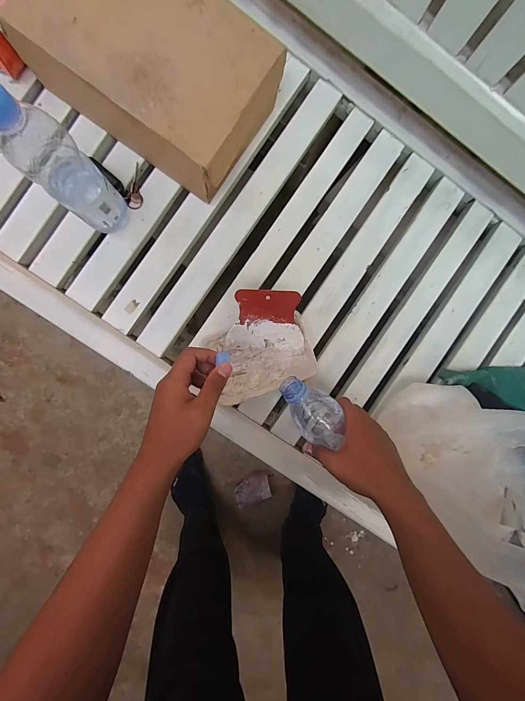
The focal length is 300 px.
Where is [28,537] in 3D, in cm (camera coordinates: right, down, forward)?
(-68.5, 54.7, 87.8)

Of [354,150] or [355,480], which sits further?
[354,150]

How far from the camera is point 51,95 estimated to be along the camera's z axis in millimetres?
478

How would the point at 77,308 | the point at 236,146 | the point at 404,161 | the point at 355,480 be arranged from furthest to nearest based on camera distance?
the point at 404,161, the point at 77,308, the point at 236,146, the point at 355,480

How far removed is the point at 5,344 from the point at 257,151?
86.2 cm

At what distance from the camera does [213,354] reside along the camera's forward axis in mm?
357

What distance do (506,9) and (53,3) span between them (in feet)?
1.734

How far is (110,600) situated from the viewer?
25.7cm

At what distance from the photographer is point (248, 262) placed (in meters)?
0.499

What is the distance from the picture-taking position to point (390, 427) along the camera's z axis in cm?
49.2

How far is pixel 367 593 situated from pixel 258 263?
56.17 inches

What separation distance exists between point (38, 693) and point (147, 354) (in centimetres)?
36.4

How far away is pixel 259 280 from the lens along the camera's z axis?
50.0 centimetres

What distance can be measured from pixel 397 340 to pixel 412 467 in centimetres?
20.8

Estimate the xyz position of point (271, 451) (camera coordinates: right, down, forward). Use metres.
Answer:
(0.015, 0.169, 0.501)

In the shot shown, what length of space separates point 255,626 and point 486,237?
1.183m

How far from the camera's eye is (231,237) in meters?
0.495

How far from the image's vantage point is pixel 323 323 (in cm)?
51.3

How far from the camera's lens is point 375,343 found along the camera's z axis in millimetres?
526

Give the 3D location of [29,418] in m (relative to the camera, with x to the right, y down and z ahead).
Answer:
(-0.662, 0.193, 0.855)

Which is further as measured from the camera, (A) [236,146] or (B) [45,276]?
(B) [45,276]

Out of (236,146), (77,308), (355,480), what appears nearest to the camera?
(355,480)
